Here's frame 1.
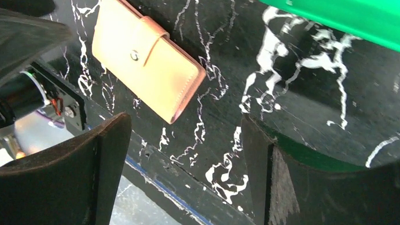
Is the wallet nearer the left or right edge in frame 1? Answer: left
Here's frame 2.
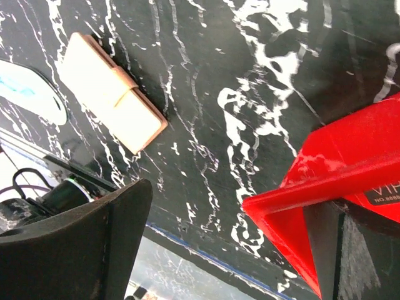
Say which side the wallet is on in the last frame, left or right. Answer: left
